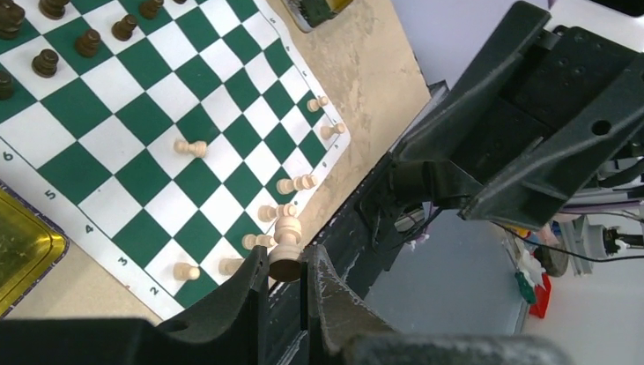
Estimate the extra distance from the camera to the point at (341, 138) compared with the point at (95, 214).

0.230 metres.

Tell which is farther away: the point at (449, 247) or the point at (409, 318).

The point at (449, 247).

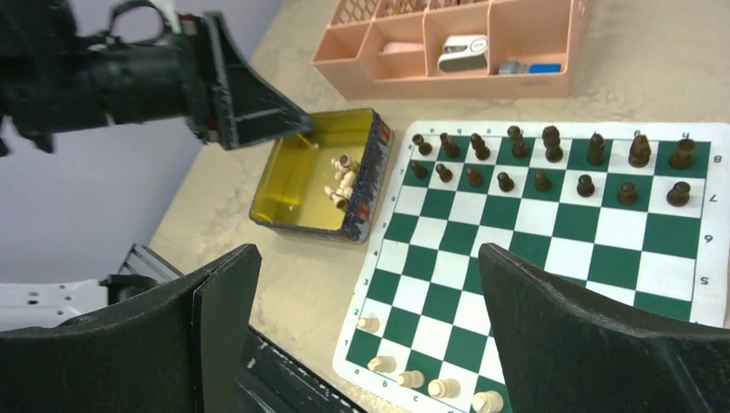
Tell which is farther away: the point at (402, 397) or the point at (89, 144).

The point at (89, 144).

